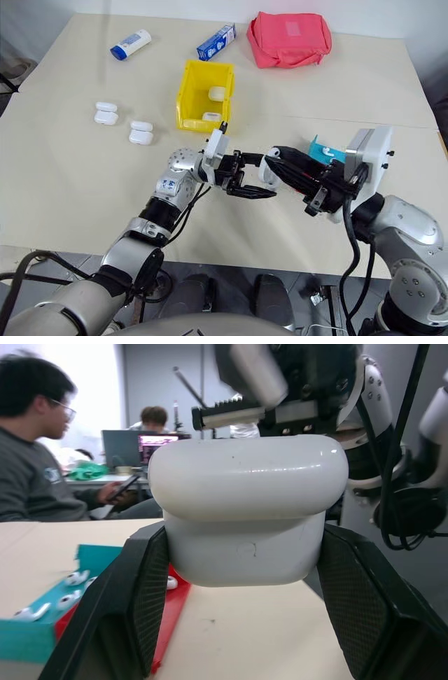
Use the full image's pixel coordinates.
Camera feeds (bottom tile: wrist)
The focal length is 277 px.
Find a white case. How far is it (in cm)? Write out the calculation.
Location: (249, 512)
Edge pixels: (163, 515), (327, 508)
Apparent size = sqrt((327 - 163)^2 + (515 - 508)^2) = 164 px
Actual size ≈ 4.9 cm
Distance = focal length * actual size / apparent size = 277 * 4.9 / 164 = 8.3 cm
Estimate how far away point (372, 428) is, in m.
0.249
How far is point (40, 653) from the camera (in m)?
0.217
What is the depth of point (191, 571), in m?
0.090
